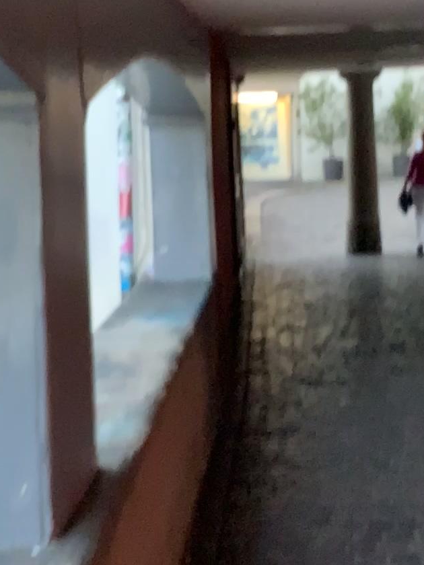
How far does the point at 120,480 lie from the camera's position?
99.1 inches

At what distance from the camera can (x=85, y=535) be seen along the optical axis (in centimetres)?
216

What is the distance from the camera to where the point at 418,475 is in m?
4.18

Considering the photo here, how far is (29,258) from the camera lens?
2.10m

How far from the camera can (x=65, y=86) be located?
2.15 metres

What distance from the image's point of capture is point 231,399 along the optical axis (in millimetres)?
4956

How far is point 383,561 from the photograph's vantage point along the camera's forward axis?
11.1 feet
